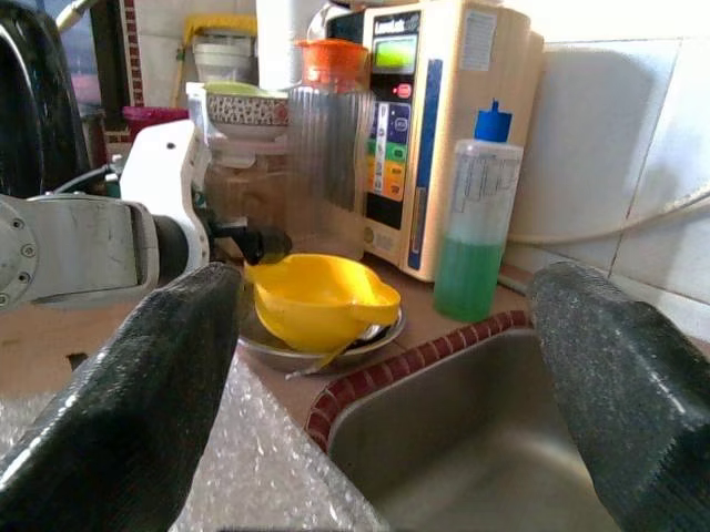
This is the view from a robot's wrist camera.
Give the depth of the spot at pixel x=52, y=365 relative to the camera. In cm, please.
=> Roughly 34.2 cm
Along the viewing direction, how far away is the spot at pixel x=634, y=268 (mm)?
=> Roughly 480 mm
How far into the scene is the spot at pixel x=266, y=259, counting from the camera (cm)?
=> Roughly 34.0 cm
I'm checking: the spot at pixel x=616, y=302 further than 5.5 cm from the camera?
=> Yep
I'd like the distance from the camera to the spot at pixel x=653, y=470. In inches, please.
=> Roughly 2.4 in
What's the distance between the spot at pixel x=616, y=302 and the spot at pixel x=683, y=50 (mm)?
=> Roughly 488 mm
